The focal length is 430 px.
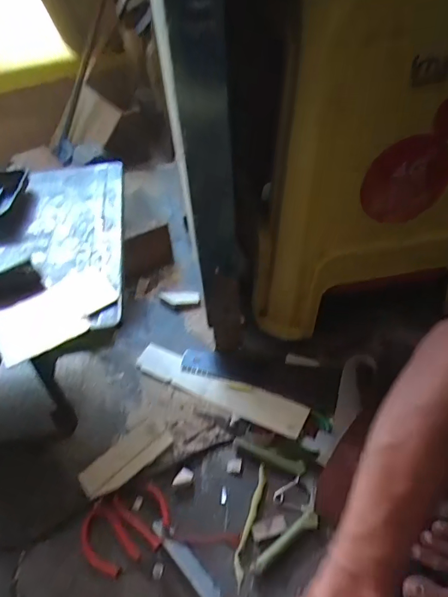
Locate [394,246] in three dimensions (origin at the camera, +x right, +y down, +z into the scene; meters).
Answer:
(0.234, -0.071, 0.585)

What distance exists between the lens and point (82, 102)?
1.163 m

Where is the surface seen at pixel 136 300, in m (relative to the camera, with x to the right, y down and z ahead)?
(-0.157, 0.003, 0.766)

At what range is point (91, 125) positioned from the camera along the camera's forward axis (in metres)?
1.225

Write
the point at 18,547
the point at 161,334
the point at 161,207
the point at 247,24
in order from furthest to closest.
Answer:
the point at 161,207 → the point at 161,334 → the point at 18,547 → the point at 247,24

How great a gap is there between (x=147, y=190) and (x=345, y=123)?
0.558m

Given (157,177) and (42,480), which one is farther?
(157,177)

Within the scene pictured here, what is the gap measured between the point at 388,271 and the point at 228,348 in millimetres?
270

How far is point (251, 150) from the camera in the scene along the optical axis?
26.42 inches

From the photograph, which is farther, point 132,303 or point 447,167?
point 132,303

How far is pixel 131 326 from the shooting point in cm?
71.9

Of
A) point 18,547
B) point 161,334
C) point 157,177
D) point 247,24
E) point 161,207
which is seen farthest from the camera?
point 157,177

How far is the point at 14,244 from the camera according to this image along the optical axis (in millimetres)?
514

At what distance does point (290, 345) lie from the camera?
0.683 meters

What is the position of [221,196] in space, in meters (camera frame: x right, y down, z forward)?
(-0.003, -0.119, 0.498)

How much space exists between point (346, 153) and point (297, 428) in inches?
16.02

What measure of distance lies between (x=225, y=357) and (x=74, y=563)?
1.084 feet

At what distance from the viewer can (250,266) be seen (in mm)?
635

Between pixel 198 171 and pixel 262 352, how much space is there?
1.066ft

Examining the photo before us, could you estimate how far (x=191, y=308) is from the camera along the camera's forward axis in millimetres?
750

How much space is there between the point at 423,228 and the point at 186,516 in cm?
49.0

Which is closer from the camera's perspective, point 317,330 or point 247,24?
point 247,24

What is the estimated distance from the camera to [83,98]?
1151mm
